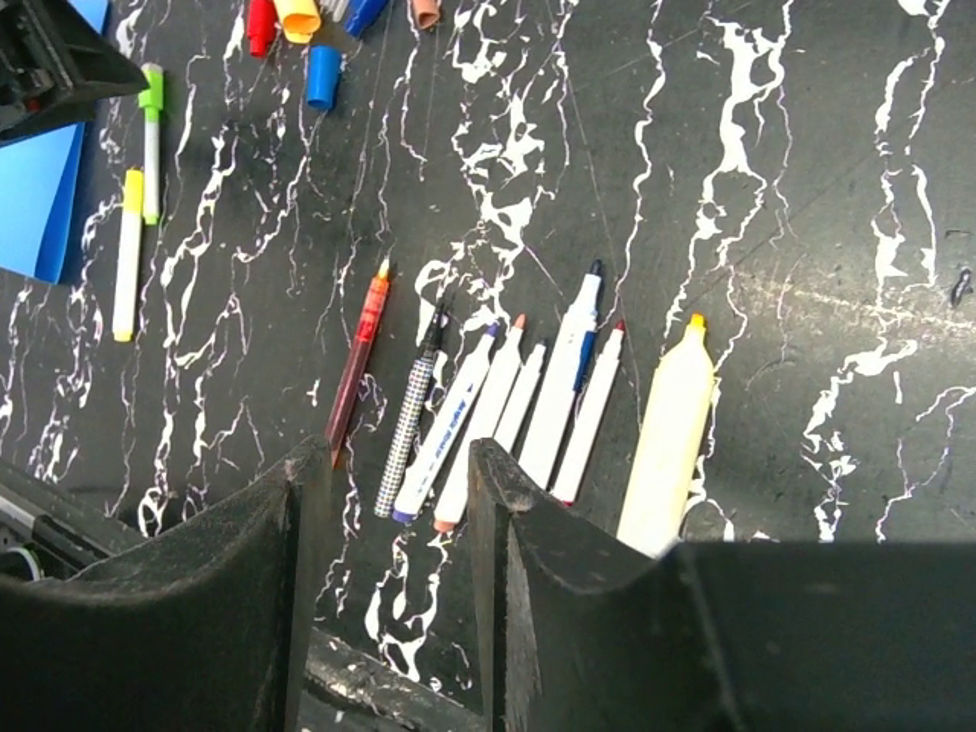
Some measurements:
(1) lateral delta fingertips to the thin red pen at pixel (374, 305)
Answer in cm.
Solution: left: 2.0 centimetres
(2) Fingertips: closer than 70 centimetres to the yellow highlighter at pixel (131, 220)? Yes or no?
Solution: yes
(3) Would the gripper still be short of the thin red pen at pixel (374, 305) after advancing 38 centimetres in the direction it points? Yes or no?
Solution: no
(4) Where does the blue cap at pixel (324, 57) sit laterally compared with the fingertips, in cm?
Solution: left: 4.9 centimetres
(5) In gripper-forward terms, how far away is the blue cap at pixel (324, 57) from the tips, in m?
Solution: 0.296 metres
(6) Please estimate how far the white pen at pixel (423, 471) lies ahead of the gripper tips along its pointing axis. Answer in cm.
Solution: 9.3 centimetres
